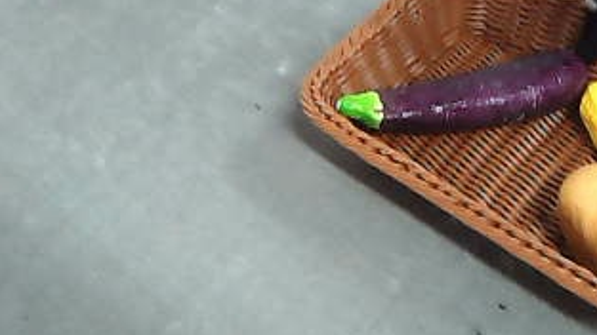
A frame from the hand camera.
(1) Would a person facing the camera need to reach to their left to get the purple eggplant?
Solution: Yes.
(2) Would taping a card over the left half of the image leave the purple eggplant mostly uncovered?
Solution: Yes.
